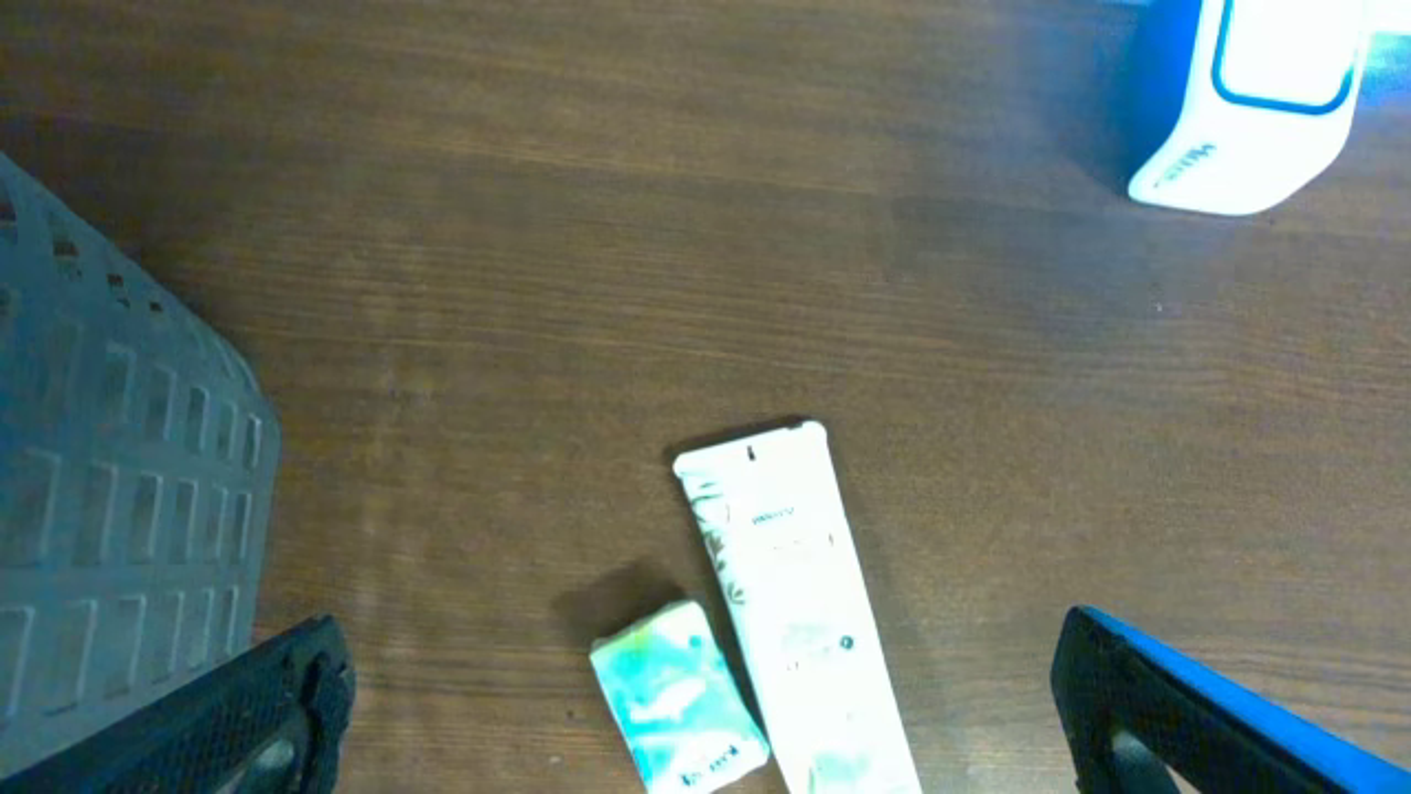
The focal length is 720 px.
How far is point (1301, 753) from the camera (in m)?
0.063
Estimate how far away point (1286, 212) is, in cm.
42.5
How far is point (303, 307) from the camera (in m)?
0.354
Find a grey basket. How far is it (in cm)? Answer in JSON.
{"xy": [139, 428], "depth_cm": 21.4}
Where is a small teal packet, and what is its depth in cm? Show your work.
Position in the image: (684, 717)
Opposite edges: (621, 731), (731, 678)
Apparent size = sqrt((731 - 621)^2 + (731 - 678)^2) = 122 px
Real size: about 5.0 cm
Depth = focal length * real size / apparent size = 720 * 5.0 / 122 = 29.5 cm
